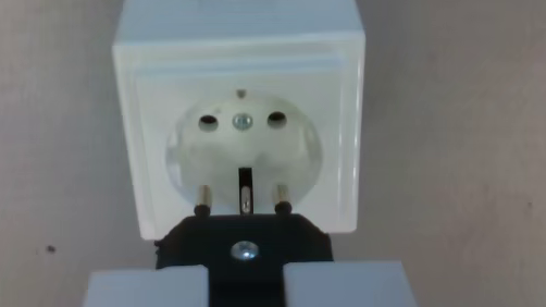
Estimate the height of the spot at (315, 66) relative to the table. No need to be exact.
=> Its height is 5 cm.
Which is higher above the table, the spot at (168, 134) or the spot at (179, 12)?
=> The spot at (168, 134) is higher.
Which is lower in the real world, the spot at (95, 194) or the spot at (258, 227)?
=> The spot at (95, 194) is lower.
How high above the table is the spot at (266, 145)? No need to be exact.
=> It's 3 cm up.
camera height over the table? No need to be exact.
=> It's 19 cm up.
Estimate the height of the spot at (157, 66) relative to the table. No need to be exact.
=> It's 5 cm up.
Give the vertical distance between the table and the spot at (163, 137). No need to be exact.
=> It's 5 cm up.
